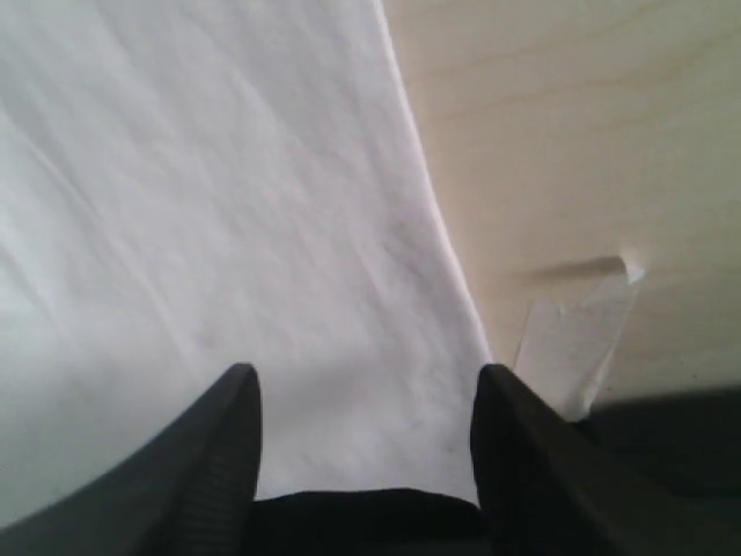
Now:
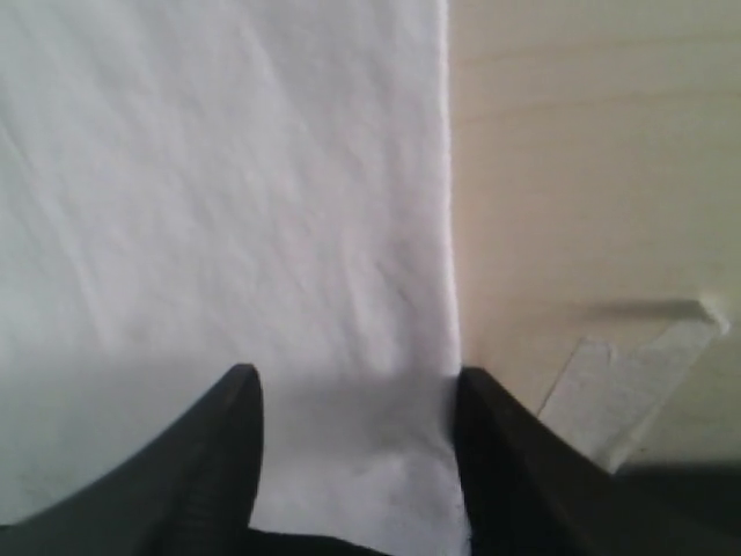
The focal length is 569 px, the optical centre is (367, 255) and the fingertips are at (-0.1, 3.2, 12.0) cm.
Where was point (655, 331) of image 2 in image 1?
[591, 286]
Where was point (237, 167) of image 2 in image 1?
[254, 186]
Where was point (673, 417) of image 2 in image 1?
[626, 358]
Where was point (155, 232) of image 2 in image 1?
[207, 250]
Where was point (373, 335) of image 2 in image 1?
[395, 307]
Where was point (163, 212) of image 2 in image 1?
[210, 234]
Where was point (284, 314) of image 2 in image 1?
[314, 302]
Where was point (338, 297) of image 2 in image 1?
[359, 279]
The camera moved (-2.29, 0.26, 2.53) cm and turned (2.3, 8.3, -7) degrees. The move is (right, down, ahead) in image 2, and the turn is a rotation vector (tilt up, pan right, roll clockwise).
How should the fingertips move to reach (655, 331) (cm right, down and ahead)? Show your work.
Match in image 1: (591, 286)
Lens distortion: small
With the camera's turn undone = (591, 286) rotated by (-2.3, -8.3, 7) degrees = (495, 328)
Parallax in x = 495 − 655 = -160 px
Pixels from centre = 495 − 367 = 128 px
Depth = (focal length × move right − pixels from centre × move ahead) ÷ parallax = (569 × (-2.29) − 128 × 2.53) ÷ (-160) = (-1303.01 − 323.84) ÷ (-160) = -1626.85 ÷ (-160) = 10.2 cm
Right of the camera = (x − centre x) × depth ÷ focal length = (655 − 367) × 10.2 ÷ 569 = 5.2 cm
Down from the camera = (y − centre y) × depth ÷ focal length = (331 − 255) × 10.2 ÷ 569 = 1.4 cm
Offset = (right, down, depth) − fingertips = (5.2, 1.4, 10.2) − (-0.1, 3.2, 12.0) = (5.3, -1.8, -1.8) cm
Between the fingers? no
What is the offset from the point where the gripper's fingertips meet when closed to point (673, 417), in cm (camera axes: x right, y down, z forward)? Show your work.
Match in image 1: (626, 358)
Lens distortion: small
With the camera's turn undone = (626, 358) rotated by (-2.3, -8.3, 7) degrees = (519, 401)
Parallax in x = 519 − 673 = -154 px
Pixels from centre = 519 − 367 = 152 px
Depth = (focal length × move right − pixels from centre × move ahead) ÷ parallax = (569 × (-2.29) − 152 × 2.53) ÷ (-154) = (-1303.01 − 384.56) ÷ (-154) = -1687.57 ÷ (-154) = 11.0 cm
Right of the camera = (x − centre x) × depth ÷ focal length = (673 − 367) × 11.0 ÷ 569 = 5.9 cm
Down from the camera = (y − centre y) × depth ÷ focal length = (417 − 255) × 11.0 ÷ 569 = 3.1 cm
Offset = (right, down, depth) − fingertips = (5.9, 3.1, 11.0) − (-0.1, 3.2, 12.0) = (6.0, -0.1, -1.0) cm
Between the fingers? no
